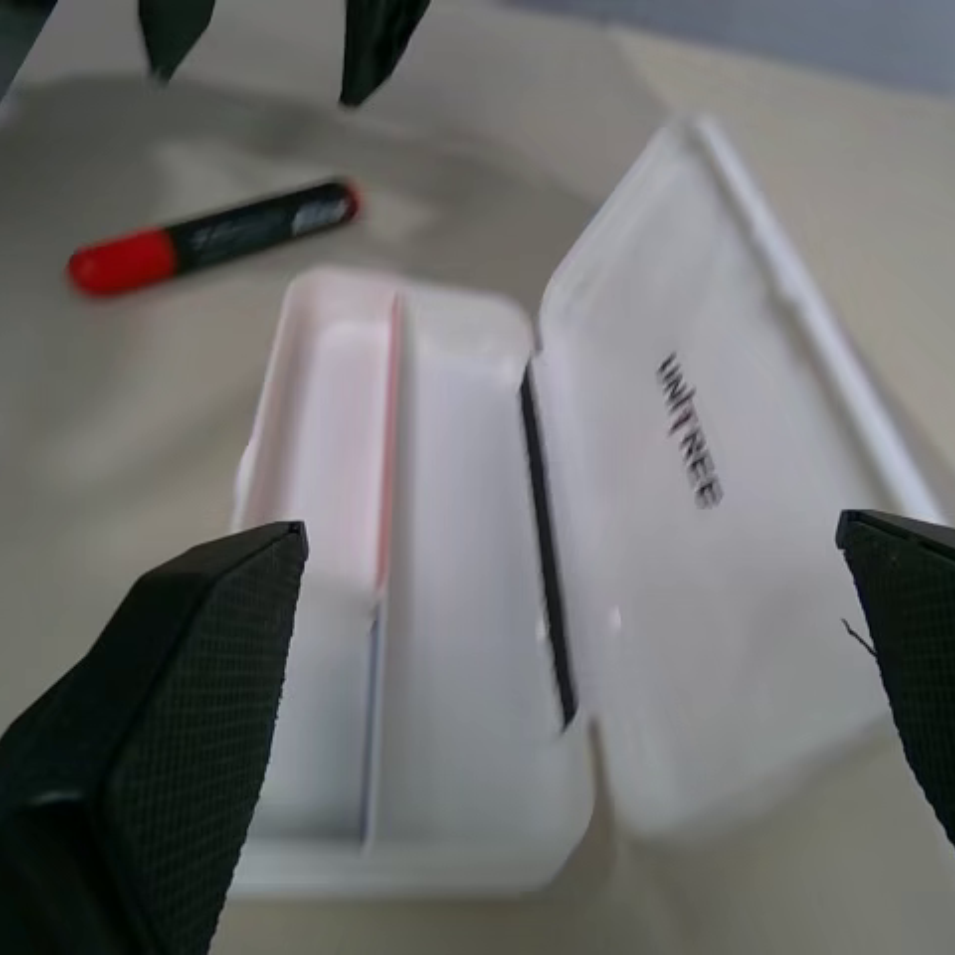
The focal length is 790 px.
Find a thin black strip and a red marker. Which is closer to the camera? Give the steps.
Thin black strip: pixel (552, 585), depth ≈ 22.9 cm
Red marker: pixel (124, 263), depth ≈ 25.4 cm
Depths: 22.9 < 25.4
Closer: thin black strip
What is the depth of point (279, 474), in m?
0.226
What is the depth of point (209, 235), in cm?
27.4
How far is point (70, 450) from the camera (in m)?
0.213
